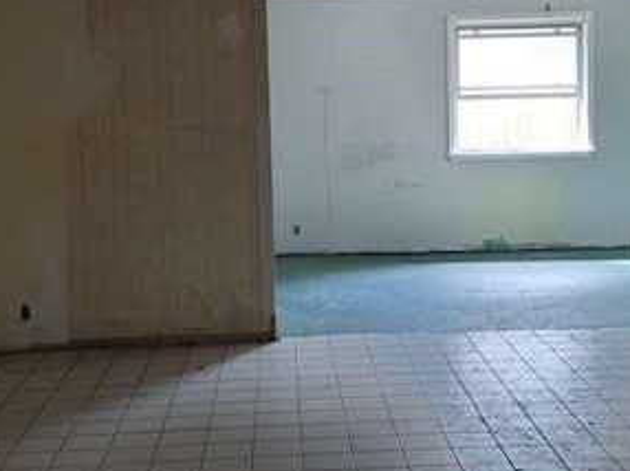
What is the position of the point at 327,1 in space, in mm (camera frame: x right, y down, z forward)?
(108, -2106, 8427)

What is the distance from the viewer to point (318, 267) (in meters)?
8.19

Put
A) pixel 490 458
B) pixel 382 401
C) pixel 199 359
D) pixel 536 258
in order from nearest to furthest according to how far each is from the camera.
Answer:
1. pixel 490 458
2. pixel 382 401
3. pixel 199 359
4. pixel 536 258

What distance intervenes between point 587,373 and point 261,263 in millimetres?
1919

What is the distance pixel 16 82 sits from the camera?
17.8 ft

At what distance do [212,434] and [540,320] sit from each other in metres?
2.67

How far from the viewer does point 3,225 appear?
217 inches

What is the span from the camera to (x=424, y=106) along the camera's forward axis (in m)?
8.54

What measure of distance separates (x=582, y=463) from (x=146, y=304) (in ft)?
9.14

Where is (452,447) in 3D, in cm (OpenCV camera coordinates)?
(56, 85, 397)

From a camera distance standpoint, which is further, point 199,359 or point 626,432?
point 199,359

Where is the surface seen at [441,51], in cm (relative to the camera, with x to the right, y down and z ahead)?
(113, -165, 846)

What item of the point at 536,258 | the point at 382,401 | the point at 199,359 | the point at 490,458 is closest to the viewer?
the point at 490,458

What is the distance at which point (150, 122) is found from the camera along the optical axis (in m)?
5.51

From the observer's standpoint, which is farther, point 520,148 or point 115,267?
point 520,148

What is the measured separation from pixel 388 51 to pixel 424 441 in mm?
5071

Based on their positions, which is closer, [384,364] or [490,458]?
[490,458]

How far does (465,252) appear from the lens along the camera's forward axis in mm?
8661

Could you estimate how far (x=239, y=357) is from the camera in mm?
5405

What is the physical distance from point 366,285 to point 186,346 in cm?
210

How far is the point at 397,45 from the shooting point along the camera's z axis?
27.7ft

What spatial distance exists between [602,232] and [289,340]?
406 cm

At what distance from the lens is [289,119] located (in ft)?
28.0
